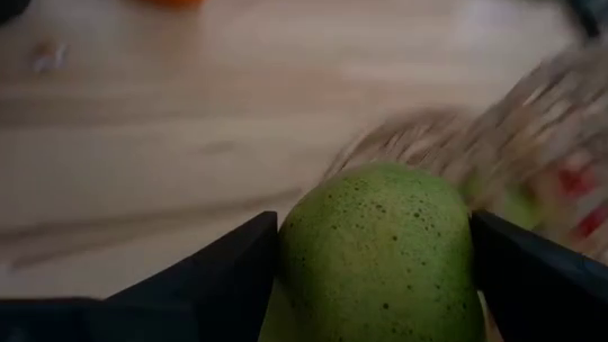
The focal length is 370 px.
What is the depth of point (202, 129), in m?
0.24
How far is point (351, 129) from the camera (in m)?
0.30
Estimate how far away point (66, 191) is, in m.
0.19
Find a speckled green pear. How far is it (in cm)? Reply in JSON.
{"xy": [376, 264], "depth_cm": 8.3}
